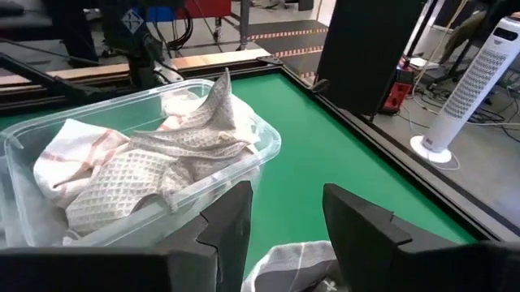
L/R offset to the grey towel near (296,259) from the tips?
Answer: Right by 1.3 cm.
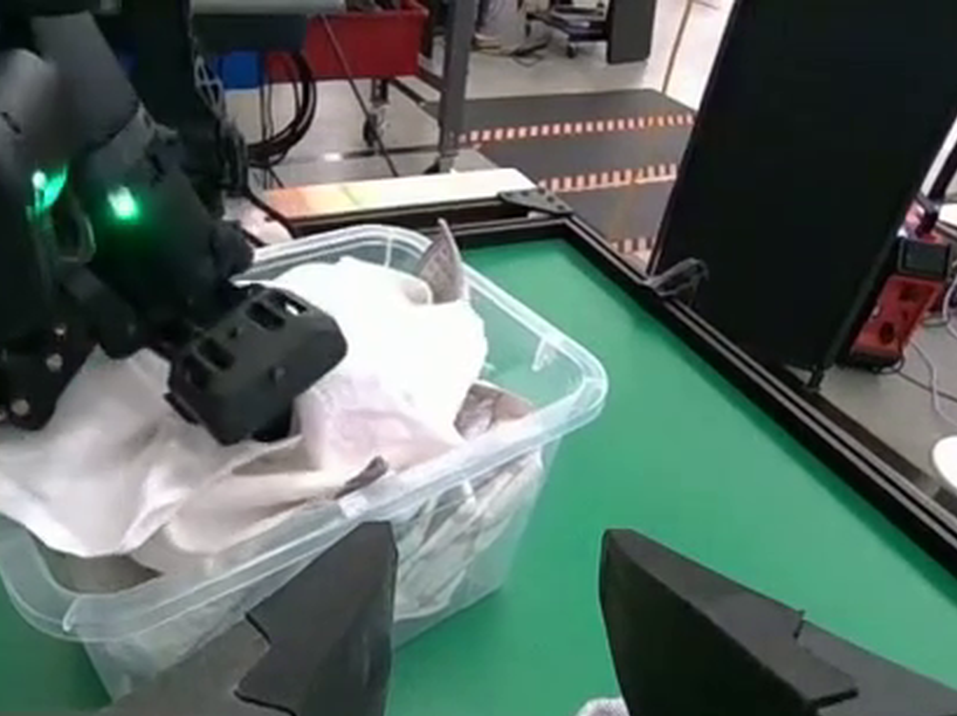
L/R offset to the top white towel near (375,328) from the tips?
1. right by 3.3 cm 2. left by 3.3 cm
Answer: 2.
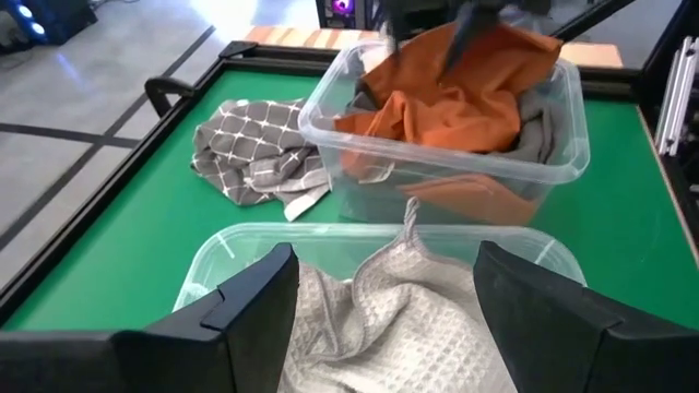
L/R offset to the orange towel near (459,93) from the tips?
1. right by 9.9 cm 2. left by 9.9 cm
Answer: 1.
